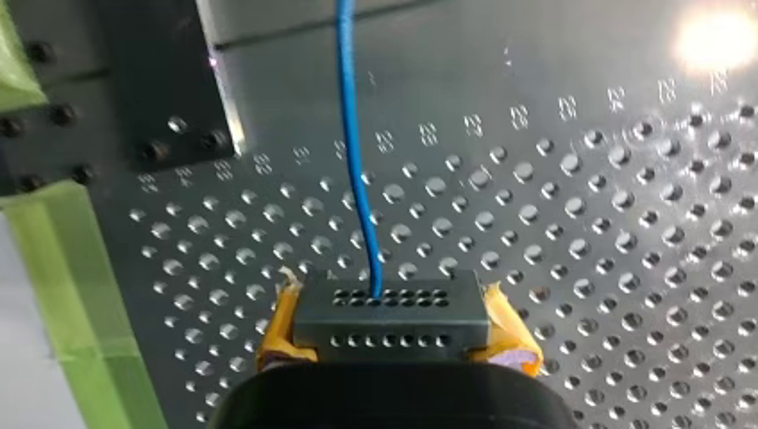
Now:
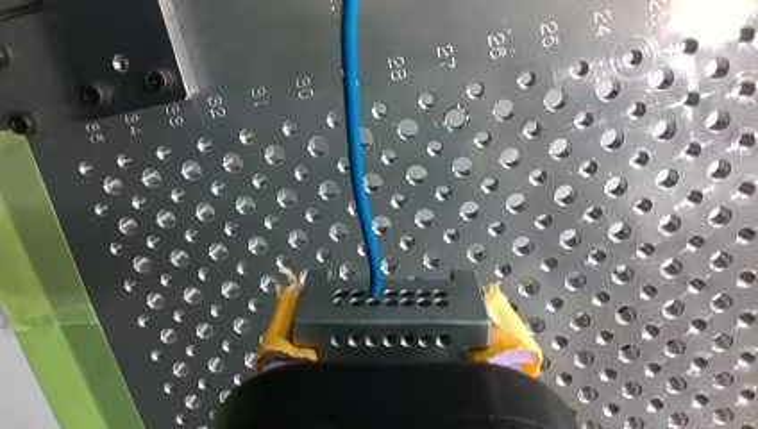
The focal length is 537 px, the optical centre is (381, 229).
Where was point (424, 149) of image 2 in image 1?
[450, 203]
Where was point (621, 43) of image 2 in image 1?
[632, 117]
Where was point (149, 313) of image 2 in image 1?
[188, 348]
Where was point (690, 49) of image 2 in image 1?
[696, 122]
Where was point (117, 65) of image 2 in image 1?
[174, 127]
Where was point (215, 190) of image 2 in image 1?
[256, 236]
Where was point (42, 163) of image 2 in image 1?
[97, 209]
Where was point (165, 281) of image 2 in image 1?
[204, 317]
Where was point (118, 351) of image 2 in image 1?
[158, 382]
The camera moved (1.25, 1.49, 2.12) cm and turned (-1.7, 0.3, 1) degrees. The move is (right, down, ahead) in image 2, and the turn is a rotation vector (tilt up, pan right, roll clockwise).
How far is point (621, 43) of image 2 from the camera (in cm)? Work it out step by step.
Match in image 1: (632, 117)
Lens distortion: small
Corrected for the turn = (632, 117) rotated by (1.7, -0.3, -1) degrees = (628, 96)
Disparity in y = 96 - 43 = 53 px
Pixels from centre = 96 - 229 = -133 px
Depth = (focal length * move down - pixels from centre * move ahead) / disparity = (537 * 1.49 - (-133) * 2.12) / 53 = (800.13 - (-281.96)) / 53 = 1082.09 / 53 = 20.4 cm
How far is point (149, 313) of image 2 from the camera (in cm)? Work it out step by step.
Match in image 1: (188, 348)
Lens distortion: small
Corrected for the turn = (188, 348) rotated by (1.7, -0.3, -1) degrees = (188, 335)
Disparity in x = 188 - 149 = 39 px
Pixels from centre = 188 - 381 = -193 px
Depth = (focal length * move right - pixels from centre * move ahead) / disparity = (537 * 1.25 - (-193) * 2.12) / 39 = (671.25 - (-409.16)) / 39 = 1080.41 / 39 = 27.7 cm
